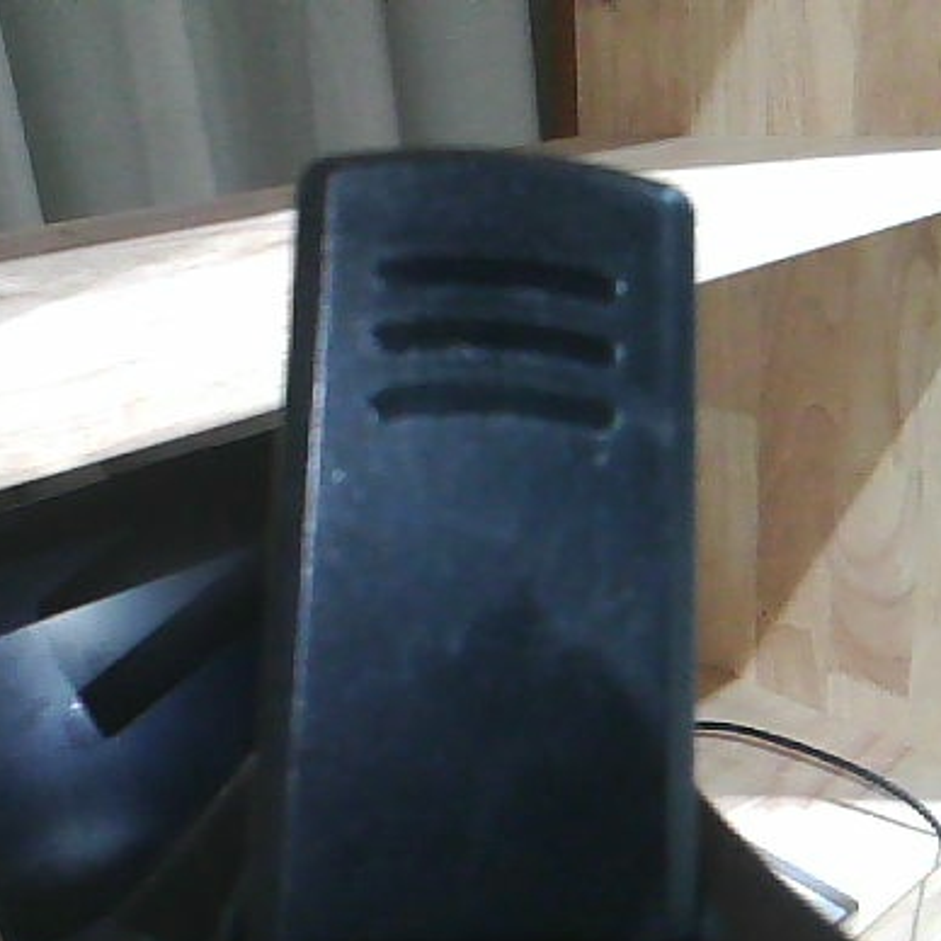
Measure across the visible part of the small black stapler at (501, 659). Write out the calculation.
Actual size ≈ 3.1 cm
Edges: (272, 654), (691, 664)
Size in pixels = √((691 - 272)² + (664 - 654)²) = 419 px
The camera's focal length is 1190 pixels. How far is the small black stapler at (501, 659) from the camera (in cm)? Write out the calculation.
Depth = focal length · actual size / size in pixels = 1190 · 3.1 / 419 = 8.8 cm
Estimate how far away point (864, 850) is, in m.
0.62
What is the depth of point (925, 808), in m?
0.62
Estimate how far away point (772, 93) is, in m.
0.64
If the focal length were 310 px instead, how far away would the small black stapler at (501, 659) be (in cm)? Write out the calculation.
Depth = focal length · actual size / size in pixels = 310 · 3.1 / 419 = 2.3 cm
